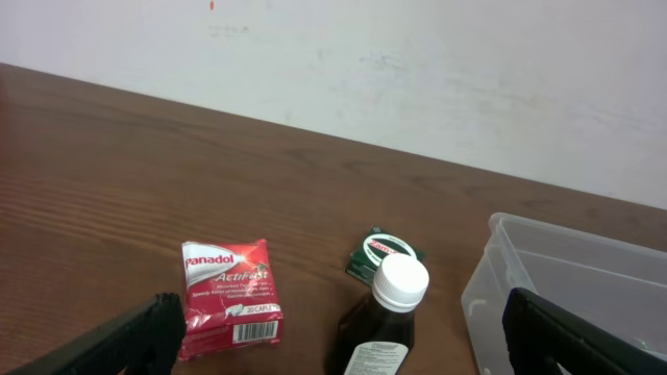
Q: What lateral offset separates the container at 598,275 from the gripper's fingertips?
A: About 253 mm right, I think.
Q: Give the horizontal offset in the image from the fingertips to the white cap.
A: It's 38 mm right.
Q: The small green box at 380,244 — left of the gripper or not? Return a boolean.
A: false
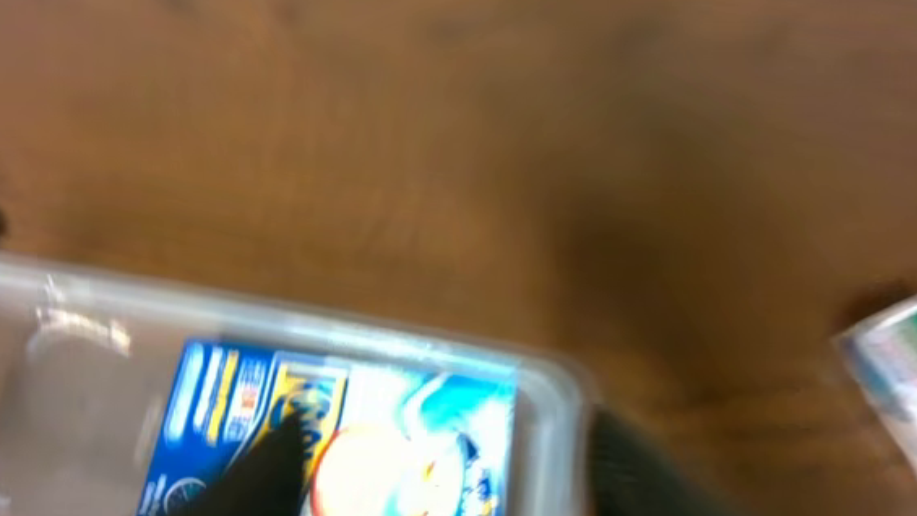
Q: What lateral offset separates the container at 60,338 from the gripper's fingertips?
A: About 224 mm left, I think.
